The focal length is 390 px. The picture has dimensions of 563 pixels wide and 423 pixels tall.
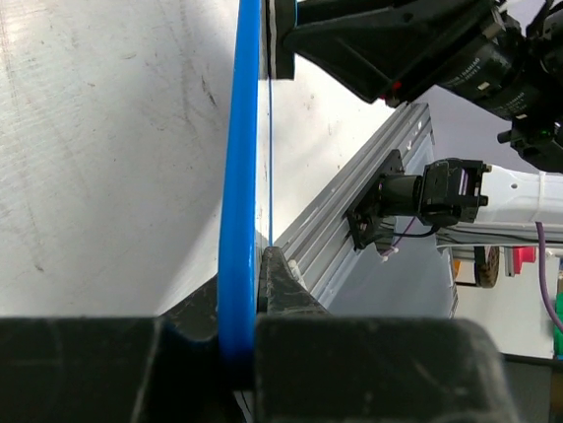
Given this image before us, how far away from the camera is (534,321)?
2.555 m

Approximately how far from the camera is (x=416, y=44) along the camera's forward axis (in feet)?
0.799

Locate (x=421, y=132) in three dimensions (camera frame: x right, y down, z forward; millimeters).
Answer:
(279, -157, 773)

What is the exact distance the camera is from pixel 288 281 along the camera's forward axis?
0.345ft

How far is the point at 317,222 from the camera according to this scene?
0.475 meters

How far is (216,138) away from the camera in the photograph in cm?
33.5

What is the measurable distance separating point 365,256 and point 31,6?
1.622 ft

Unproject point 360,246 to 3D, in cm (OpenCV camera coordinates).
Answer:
(11.4, 4.9, 55.8)

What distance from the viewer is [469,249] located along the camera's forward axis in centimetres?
118.6

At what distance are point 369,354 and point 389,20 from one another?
9.83 inches

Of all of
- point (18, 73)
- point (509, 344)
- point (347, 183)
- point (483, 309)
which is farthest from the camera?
point (483, 309)

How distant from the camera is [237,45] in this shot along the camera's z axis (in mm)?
97

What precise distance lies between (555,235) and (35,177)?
0.870 metres

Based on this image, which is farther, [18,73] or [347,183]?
[347,183]

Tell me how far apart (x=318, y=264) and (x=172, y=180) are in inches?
9.46

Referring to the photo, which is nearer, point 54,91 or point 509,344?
point 54,91

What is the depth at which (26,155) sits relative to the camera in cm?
21.6

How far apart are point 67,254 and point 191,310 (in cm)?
19.0

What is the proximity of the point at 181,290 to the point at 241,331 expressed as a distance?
262 millimetres

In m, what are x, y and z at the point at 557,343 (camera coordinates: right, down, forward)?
(1.718, 0.821, 2.414)

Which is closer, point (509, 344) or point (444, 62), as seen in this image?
point (444, 62)

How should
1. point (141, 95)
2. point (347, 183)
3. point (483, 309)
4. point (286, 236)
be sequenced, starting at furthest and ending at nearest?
point (483, 309) → point (347, 183) → point (286, 236) → point (141, 95)

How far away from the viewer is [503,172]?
491 mm
